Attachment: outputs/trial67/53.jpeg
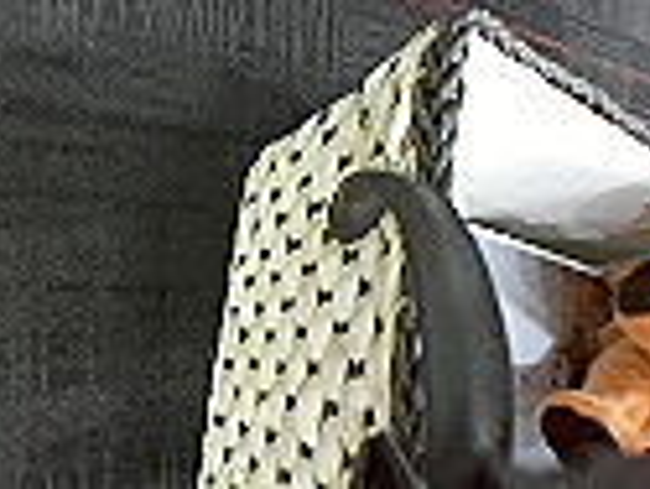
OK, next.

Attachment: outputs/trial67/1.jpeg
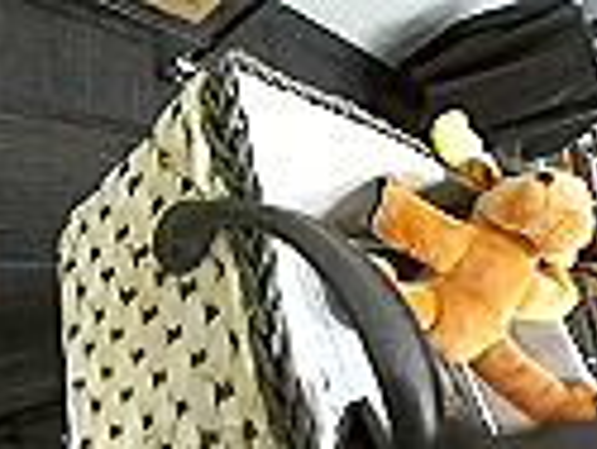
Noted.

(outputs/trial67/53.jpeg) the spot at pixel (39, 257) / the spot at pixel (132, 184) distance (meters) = 0.08
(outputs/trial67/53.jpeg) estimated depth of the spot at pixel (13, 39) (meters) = 0.31
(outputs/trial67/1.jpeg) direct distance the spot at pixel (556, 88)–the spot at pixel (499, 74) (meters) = 0.19
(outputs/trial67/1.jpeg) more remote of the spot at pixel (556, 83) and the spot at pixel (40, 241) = spot at pixel (556, 83)
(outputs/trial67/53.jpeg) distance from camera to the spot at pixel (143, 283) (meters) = 0.36
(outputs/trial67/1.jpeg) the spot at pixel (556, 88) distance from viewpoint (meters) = 1.34
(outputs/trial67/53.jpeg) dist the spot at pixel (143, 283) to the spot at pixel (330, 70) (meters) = 0.27
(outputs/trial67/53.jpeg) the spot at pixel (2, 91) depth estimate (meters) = 0.31
